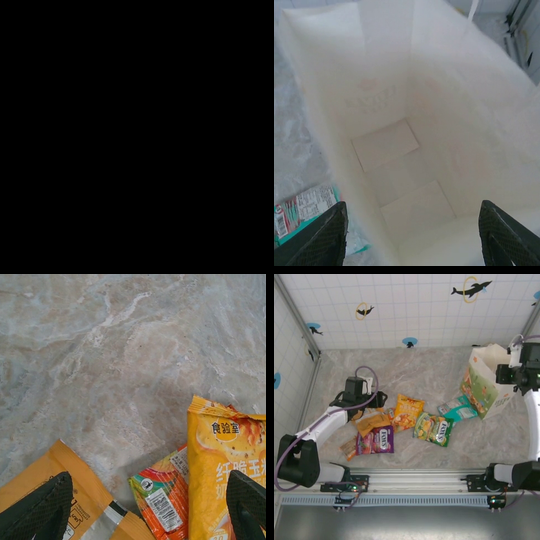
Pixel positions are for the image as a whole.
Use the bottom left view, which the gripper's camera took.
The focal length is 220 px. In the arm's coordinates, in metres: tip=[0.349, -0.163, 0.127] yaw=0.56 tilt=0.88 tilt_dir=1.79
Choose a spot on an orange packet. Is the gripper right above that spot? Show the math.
Orange packet: pixel (81, 495)
Spot straight below the gripper: (103, 483)
Error right in the picture ≈ -0.019 m
Error up in the picture ≈ -0.010 m
Picture right, in the arm's axes = (cos(yaw), sin(yaw)) = (cos(0.56), sin(0.56)) = (0.847, 0.531)
Picture up, in the arm's axes = (-sin(yaw), cos(yaw)) = (-0.531, 0.847)
Move = error right × picture right + error up × picture up = -0.019 × (0.847, 0.531) + (-0.010) × (-0.531, 0.847) = (-0.011, -0.019) m
Target = tip + move = (0.349, -0.163) + (-0.011, -0.019) = (0.338, -0.182) m
Length of the move = √((-0.011)² + (-0.019)²) = 0.022 m
Lined up (within 0.02 m)? 0.022 ≥ 0.02, so no
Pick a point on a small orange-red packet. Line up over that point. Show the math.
Small orange-red packet: pixel (164, 495)
Spot straight below the gripper: (103, 483)
Error right in the picture ≈ 0.051 m
Error up in the picture ≈ -0.012 m
Picture right, in the arm's axes = (cos(yaw), sin(yaw)) = (cos(0.56), sin(0.56)) = (0.847, 0.531)
Picture up, in the arm's axes = (-sin(yaw), cos(yaw)) = (-0.531, 0.847)
Move = error right × picture right + error up × picture up = 0.051 × (0.847, 0.531) + (-0.012) × (-0.531, 0.847) = (0.050, 0.017) m
Target = tip + move = (0.349, -0.163) + (0.050, 0.017) = (0.399, -0.146) m
Length of the move = √(0.050² + 0.017²) = 0.053 m
Already lined up (within 0.02 m)? 0.053 ≥ 0.02, so no
